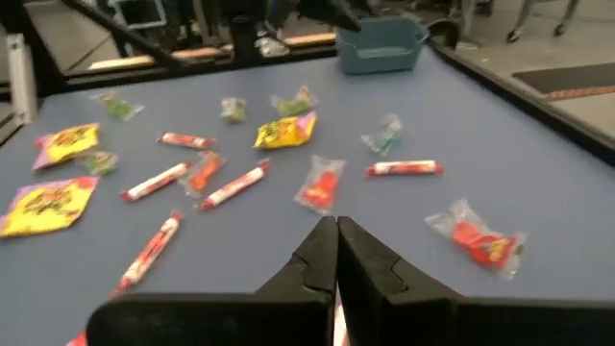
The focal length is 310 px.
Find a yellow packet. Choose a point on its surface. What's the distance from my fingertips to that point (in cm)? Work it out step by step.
Where the fingertips would meet: pixel (339, 227), depth ≈ 10.9 cm
Yellow packet: pixel (284, 133), depth ≈ 38.1 cm
Ahead = object depth − fingertip depth = 38.1 − 10.9 = 27.2 cm
Right of the fingertips ≈ -4.0 cm
Down from the fingertips ≈ -6.8 cm
Distance = √(ahead² + right² + down²) = √(27.2² + (-4.0)² + (-6.8)²) = 28.3 cm
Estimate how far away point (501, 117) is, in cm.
41.4
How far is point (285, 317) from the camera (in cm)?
3.5
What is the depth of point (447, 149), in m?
0.365
